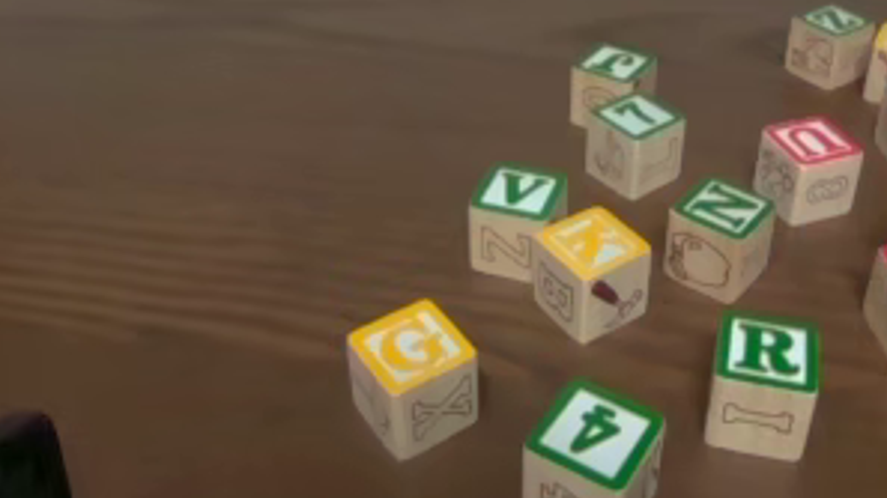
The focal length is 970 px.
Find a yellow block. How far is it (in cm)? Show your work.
Location: (410, 347)
Edge pixels: (367, 366), (451, 327)
Apparent span = √((451 − 367)² + (366 − 327)²) = 93 px
True span ≈ 2.8 cm
Distance = focal length × true span ÷ apparent span = 970 × 2.8 ÷ 93 = 29.2 cm
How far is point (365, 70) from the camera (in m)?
0.50
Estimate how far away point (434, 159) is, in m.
0.43
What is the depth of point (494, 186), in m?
0.36
